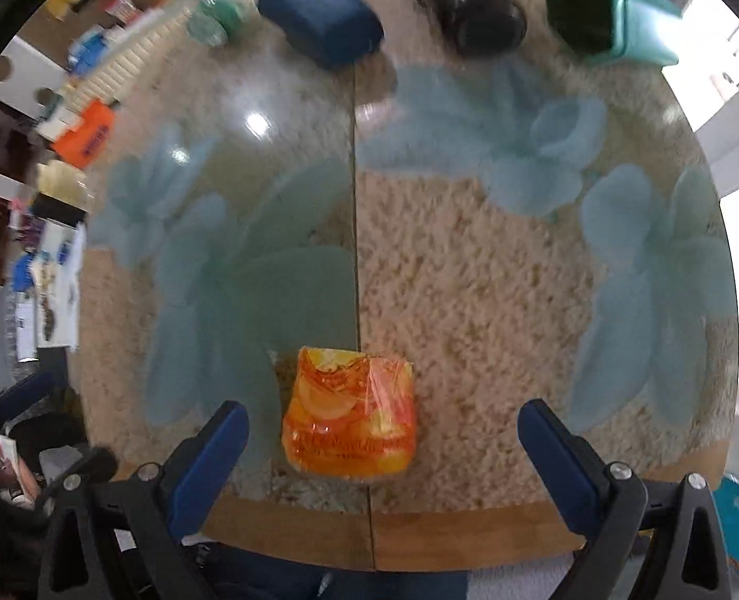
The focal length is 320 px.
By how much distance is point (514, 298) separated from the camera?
0.170 meters

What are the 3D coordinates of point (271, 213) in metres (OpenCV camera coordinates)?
(-0.066, -0.058, 0.202)

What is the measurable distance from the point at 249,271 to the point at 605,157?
261 mm

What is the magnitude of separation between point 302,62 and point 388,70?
0.079 meters

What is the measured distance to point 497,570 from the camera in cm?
15.1

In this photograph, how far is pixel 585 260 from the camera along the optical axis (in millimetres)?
164

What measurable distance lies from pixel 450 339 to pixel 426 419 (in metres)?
0.048

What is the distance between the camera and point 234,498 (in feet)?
0.621

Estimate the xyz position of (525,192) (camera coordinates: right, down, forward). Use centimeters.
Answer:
(9.5, -6.8, 17.4)

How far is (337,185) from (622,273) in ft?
0.635

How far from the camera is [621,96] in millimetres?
165

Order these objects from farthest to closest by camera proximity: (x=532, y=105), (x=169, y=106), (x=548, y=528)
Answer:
(x=169, y=106) → (x=532, y=105) → (x=548, y=528)

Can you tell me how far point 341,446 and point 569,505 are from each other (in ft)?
0.281

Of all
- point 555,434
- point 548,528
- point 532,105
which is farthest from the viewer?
point 532,105

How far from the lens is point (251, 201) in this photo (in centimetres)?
20.6

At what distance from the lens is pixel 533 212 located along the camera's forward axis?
0.172m

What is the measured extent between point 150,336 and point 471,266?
0.795 ft

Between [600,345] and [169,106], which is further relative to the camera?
[169,106]

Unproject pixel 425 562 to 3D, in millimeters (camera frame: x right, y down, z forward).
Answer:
(35, 176, 161)

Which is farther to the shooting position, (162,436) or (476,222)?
(162,436)

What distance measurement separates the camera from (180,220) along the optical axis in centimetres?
21.8

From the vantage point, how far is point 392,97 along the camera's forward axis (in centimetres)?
19.6
